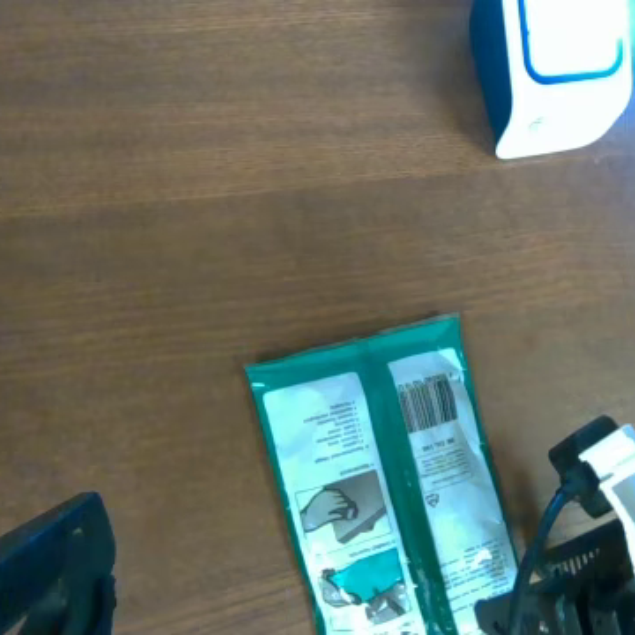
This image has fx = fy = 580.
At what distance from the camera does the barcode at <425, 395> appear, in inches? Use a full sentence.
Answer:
The camera sees the barcode at <425, 395> at a depth of 14.6 inches.
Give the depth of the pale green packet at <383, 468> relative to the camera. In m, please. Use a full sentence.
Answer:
The pale green packet at <383, 468> sits 0.355 meters from the camera.
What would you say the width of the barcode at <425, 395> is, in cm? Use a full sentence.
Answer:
The true width of the barcode at <425, 395> is 3.5 centimeters.
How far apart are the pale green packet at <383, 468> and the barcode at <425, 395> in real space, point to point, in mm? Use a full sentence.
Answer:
From the pale green packet at <383, 468> to the barcode at <425, 395> it is 53 millimeters.
